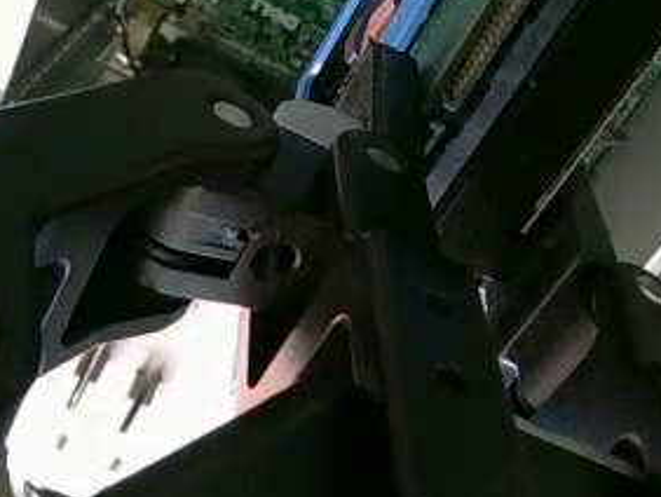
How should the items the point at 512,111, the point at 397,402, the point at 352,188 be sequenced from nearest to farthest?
1. the point at 397,402
2. the point at 352,188
3. the point at 512,111

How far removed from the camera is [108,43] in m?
0.44

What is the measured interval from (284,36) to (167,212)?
1.198ft

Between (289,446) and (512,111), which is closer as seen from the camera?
(289,446)

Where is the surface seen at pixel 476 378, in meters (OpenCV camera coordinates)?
(0.013, 0.012, 0.084)

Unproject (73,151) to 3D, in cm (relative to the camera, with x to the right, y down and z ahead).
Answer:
(-2.5, -1.0, 9.3)

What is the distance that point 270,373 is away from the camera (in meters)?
0.11

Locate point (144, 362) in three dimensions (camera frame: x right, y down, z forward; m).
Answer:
(-0.118, 0.072, 0.603)

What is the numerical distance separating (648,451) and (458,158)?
5.6 centimetres

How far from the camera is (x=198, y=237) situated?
0.11 metres

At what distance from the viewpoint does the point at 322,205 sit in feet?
0.38

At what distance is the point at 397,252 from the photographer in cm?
9.5

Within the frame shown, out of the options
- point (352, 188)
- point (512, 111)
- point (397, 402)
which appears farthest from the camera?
point (512, 111)

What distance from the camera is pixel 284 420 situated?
0.08 metres

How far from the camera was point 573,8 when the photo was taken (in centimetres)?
12.5

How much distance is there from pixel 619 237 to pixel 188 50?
227mm

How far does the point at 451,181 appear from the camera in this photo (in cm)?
13.7

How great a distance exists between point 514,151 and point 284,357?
49 millimetres

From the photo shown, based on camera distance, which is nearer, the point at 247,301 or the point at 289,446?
the point at 289,446

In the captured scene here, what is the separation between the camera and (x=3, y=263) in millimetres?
78

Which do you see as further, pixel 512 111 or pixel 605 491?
pixel 512 111

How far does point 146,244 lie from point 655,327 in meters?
0.06
